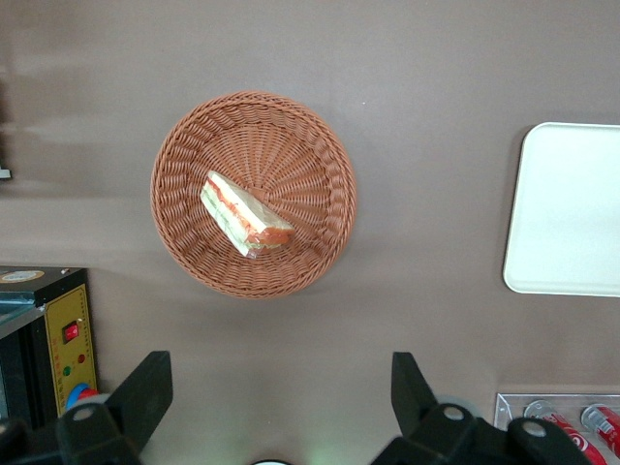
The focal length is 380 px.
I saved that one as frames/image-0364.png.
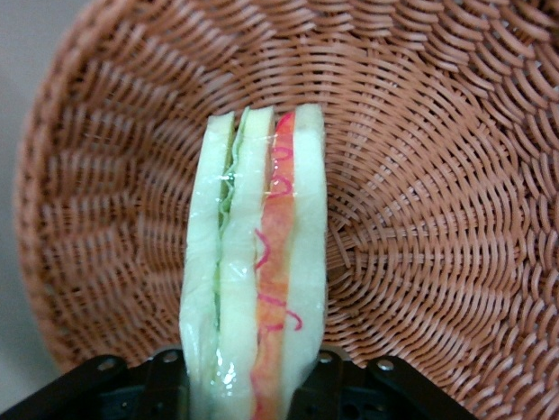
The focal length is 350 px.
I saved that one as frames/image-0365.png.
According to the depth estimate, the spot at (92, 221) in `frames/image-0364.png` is 597 mm from the camera.
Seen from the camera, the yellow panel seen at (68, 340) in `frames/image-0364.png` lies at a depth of 569 mm.
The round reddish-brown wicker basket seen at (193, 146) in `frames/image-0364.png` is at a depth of 553 mm.
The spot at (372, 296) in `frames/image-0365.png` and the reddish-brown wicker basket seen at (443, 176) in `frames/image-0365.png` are 75 mm apart.
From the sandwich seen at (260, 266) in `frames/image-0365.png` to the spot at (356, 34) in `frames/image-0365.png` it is 124 mm.
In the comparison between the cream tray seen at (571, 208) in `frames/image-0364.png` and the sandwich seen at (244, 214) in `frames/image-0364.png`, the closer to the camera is the sandwich.
